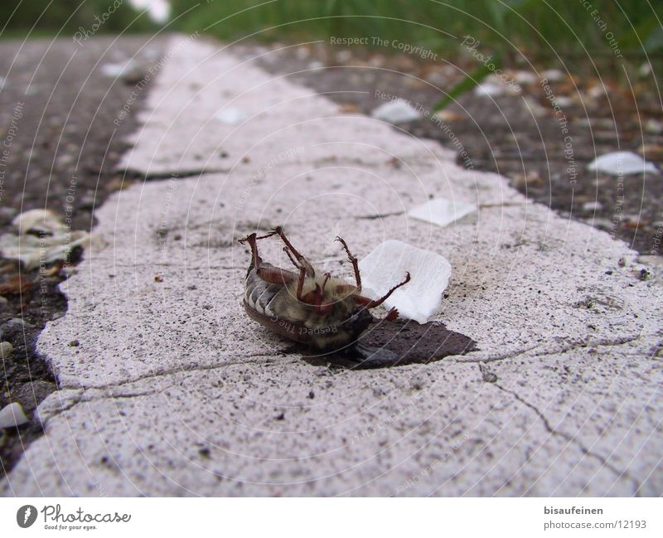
From where the picture was taken, the beetle at pixel column 308, row 299 is about 16.5 centimetres away.
The surface at column 474, row 418 sits 15.4 centimetres from the camera.
The z-distance from the camera to the surface at column 596, row 421 is 15.2 centimetres.
In camera coordinates, the surface at column 159, row 242 has a depth of 22.4 centimetres.
The estimated depth of the surface at column 398, row 295 from the camera is 18.4 centimetres.
A straight line from the surface at column 398, row 295 to the beetle at pixel column 308, row 299 would be 2.6 centimetres long.
